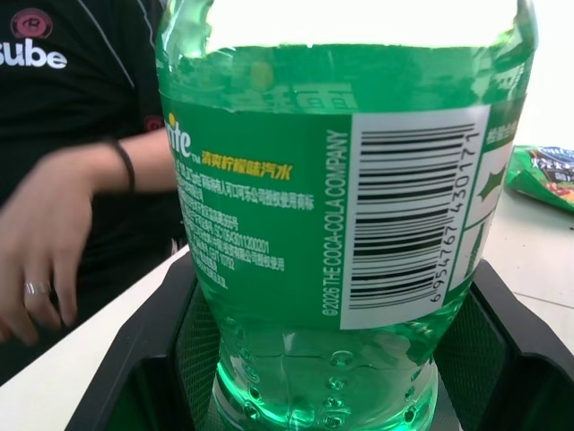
- i need the depth for the spot at pixel x=464, y=375
Report lengths in millimeters. Tell me briefly.
- I'd estimate 69 mm.
- Please tell me whether the spot at pixel x=94, y=79 or the spot at pixel x=192, y=291 is farther from the camera. Tell me briefly.
- My answer is the spot at pixel x=94, y=79.
- I need to know which of the spot at pixel x=41, y=309 and the spot at pixel x=423, y=126 is farther from the camera. Tell me briefly.
- I think the spot at pixel x=41, y=309.
